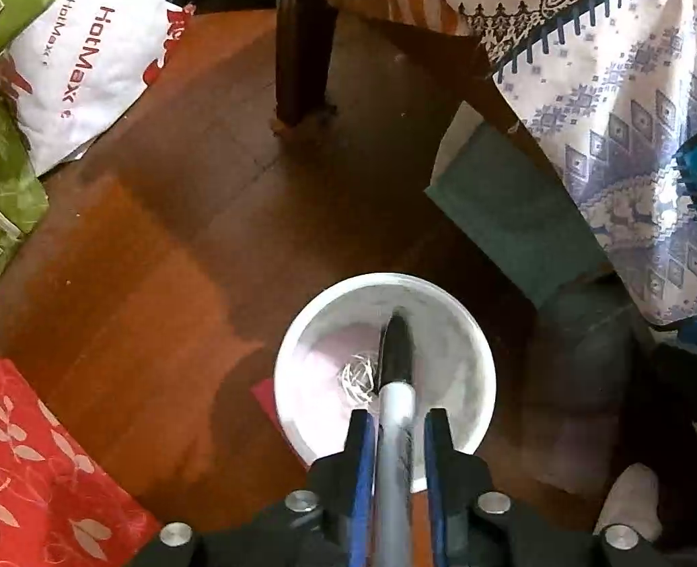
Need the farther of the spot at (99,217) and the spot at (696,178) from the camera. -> The spot at (99,217).
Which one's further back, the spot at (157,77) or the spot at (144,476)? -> The spot at (157,77).
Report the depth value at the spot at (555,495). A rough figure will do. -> 490mm.
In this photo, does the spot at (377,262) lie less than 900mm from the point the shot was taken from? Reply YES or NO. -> YES.
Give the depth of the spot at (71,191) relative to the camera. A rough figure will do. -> 519mm.
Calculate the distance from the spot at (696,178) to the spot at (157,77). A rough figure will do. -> 724mm.
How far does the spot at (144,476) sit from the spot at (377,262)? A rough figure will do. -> 421mm.
